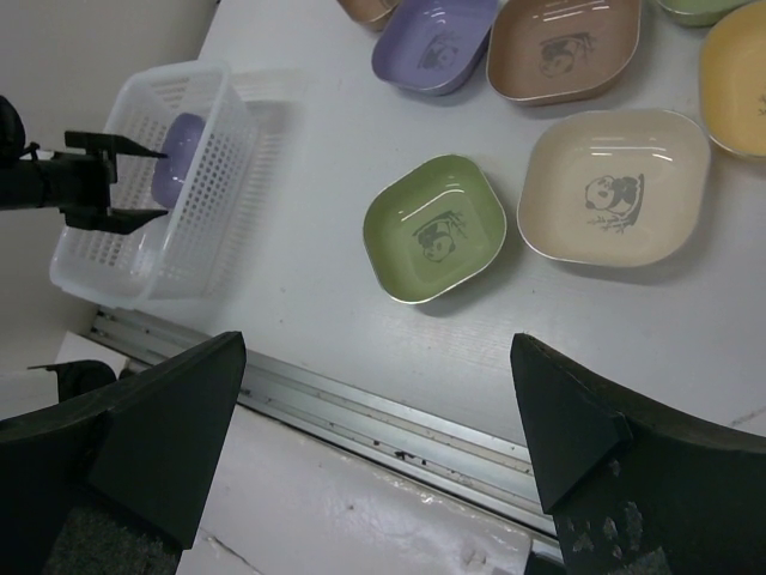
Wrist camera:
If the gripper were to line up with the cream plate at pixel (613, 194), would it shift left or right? Right, as far as I can tell.
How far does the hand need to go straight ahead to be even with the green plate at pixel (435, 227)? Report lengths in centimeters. 29.1cm from the fingertips.
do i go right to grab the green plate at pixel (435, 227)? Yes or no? Yes
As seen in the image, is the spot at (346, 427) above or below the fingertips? In the image, the spot at (346, 427) is below the fingertips.
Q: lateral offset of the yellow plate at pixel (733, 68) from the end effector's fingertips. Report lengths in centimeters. From here, 29.3cm right.
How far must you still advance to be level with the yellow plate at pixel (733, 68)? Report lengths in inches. Estimated 12.4in.
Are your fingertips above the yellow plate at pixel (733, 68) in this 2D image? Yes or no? No.
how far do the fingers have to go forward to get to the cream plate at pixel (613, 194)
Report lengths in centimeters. Roughly 25.6cm.
